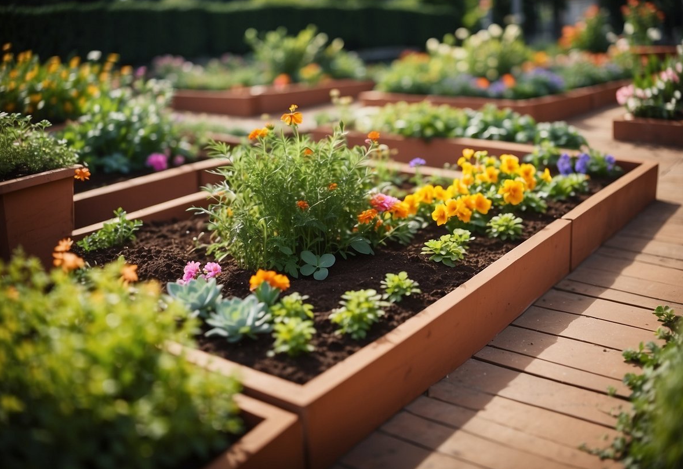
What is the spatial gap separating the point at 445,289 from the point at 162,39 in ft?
33.6

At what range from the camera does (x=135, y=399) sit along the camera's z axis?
1.66 metres

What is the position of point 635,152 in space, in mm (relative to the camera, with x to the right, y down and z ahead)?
(2456, -680, 5322)

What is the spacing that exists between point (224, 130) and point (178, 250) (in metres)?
2.91

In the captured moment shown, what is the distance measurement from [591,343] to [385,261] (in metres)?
0.97

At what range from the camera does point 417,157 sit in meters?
5.33

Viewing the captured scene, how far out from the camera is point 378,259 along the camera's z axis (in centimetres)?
307

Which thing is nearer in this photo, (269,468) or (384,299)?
(269,468)

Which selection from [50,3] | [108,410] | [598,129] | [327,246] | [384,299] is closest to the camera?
[108,410]

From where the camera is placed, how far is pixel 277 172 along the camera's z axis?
9.54 feet

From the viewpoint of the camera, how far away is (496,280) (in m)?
2.78

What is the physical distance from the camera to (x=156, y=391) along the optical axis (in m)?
1.61

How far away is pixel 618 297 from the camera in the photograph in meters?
3.12

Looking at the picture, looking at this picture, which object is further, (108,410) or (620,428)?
(620,428)

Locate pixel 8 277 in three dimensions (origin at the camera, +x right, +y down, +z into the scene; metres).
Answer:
(-1.02, 0.13, 1.95)

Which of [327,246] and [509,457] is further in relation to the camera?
[327,246]

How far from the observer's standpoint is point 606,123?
6.67 metres

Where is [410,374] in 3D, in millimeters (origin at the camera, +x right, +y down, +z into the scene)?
(251, 510, 2333)

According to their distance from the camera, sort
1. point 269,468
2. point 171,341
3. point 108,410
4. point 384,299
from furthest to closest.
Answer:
1. point 384,299
2. point 171,341
3. point 269,468
4. point 108,410

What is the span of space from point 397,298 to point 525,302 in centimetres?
83

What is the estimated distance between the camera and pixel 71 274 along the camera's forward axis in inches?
105

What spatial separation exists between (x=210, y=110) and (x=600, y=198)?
19.3ft

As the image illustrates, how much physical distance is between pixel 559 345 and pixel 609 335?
0.78 feet
